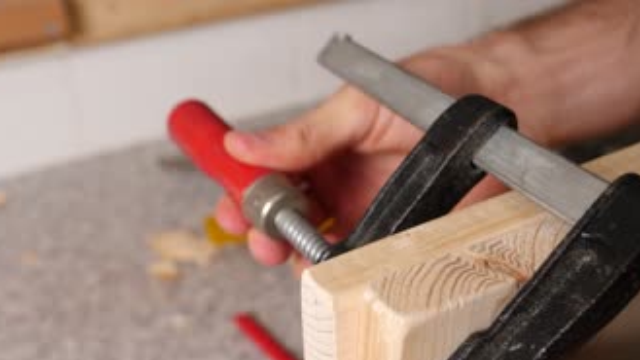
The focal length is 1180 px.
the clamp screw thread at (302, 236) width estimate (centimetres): 1.0
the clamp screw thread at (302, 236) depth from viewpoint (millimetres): 429
